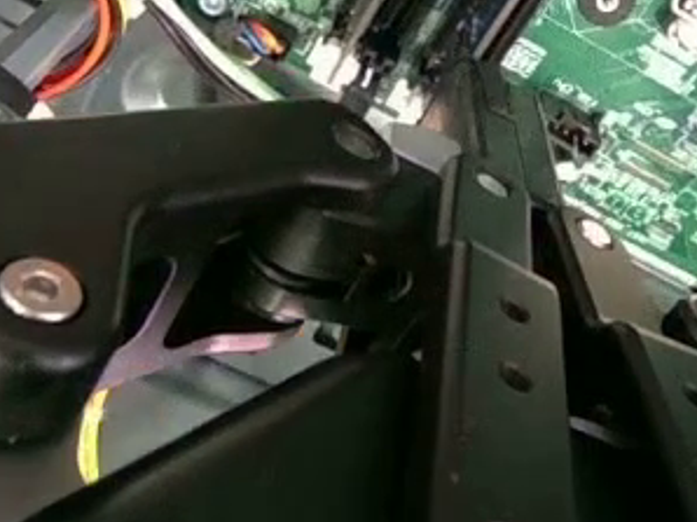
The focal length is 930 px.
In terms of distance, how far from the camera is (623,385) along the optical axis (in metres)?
0.099

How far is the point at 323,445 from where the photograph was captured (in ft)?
0.262

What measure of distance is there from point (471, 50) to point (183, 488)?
0.138 meters

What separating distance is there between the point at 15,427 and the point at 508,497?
39mm

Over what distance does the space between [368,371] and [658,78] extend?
5.46 inches

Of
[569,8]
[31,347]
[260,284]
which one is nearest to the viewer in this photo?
[31,347]

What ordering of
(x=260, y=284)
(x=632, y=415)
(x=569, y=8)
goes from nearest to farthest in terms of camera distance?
(x=632, y=415), (x=260, y=284), (x=569, y=8)

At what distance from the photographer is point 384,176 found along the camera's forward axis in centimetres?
11.7

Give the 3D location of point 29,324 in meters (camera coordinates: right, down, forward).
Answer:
(-0.025, 0.005, 0.074)

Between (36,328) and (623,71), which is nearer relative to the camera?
(36,328)

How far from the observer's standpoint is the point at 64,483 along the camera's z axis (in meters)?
0.076

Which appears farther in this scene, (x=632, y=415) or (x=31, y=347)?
(x=632, y=415)

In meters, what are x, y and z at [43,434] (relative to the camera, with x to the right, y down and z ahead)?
(-0.025, 0.014, 0.078)

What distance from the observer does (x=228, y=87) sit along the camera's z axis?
21.2cm

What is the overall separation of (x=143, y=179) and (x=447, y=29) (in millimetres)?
113

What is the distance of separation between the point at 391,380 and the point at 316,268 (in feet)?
0.093

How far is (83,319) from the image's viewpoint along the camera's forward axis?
3.04 inches

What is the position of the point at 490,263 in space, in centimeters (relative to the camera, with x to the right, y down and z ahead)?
(1.6, 0.0, 10.4)

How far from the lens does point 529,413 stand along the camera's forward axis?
8.3cm

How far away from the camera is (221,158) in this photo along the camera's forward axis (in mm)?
104

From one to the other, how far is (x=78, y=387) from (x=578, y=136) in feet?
0.499

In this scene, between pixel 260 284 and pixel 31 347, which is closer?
pixel 31 347

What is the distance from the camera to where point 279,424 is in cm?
8.0
